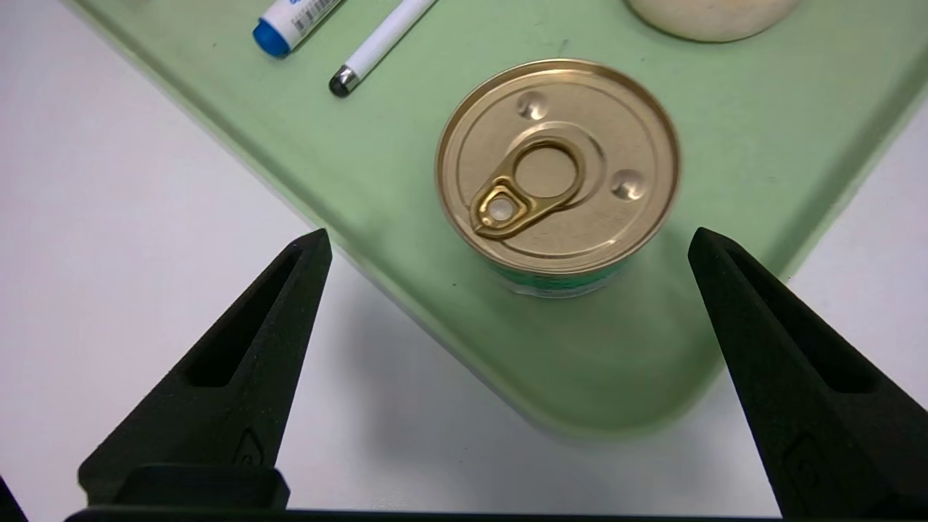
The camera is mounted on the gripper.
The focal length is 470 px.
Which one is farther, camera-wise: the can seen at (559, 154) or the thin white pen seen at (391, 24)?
The thin white pen is more distant.

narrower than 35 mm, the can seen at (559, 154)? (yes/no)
No

